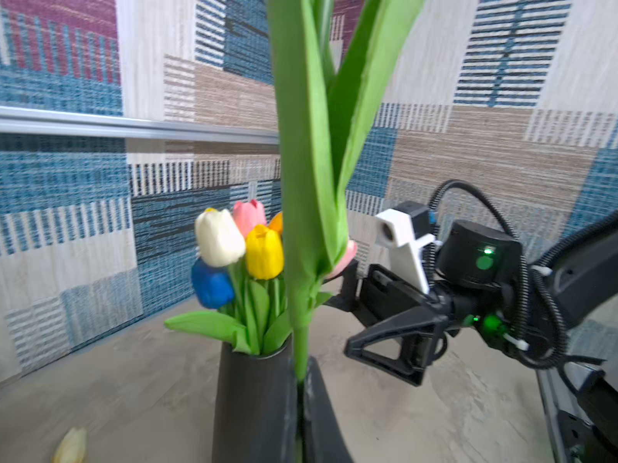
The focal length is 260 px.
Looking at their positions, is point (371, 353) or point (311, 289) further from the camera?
point (371, 353)

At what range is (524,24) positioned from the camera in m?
0.554

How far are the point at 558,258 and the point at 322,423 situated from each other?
378 mm

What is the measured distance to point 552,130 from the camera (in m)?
0.571

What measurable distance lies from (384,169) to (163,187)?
1.968ft

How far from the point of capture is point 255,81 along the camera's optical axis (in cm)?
66.3

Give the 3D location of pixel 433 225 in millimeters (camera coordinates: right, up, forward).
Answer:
(127, 7, 275)

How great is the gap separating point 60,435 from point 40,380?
12.0 centimetres

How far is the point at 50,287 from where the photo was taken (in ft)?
1.412

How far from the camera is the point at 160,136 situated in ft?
1.496

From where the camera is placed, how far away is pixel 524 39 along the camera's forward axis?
559 mm

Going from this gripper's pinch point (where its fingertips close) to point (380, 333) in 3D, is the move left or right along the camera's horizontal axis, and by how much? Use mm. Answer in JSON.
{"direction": "right", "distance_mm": 66}

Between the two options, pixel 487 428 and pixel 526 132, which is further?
pixel 526 132

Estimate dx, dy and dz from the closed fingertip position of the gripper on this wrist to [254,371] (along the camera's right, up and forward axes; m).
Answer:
(-0.046, -0.074, 0.148)

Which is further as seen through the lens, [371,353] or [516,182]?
[516,182]

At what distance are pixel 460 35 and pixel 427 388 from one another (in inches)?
28.65

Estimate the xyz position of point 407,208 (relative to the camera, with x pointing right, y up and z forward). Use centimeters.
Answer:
(9.9, 2.2, 26.8)

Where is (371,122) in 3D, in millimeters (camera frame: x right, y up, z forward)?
(16, 27, 68)

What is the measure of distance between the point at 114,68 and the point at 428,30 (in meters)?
0.696

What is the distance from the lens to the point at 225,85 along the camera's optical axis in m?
0.594

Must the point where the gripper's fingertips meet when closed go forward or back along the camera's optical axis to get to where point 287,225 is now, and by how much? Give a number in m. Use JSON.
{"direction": "back", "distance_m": 0.023}

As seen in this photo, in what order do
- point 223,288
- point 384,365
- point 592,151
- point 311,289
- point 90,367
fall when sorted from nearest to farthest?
point 311,289 → point 223,288 → point 384,365 → point 90,367 → point 592,151

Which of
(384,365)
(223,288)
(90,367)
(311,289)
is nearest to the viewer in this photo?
(311,289)

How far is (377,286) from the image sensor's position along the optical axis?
0.325m

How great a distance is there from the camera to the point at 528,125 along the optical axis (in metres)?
0.589

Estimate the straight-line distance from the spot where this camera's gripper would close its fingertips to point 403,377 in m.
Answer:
0.189

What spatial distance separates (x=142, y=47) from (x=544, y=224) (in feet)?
2.932
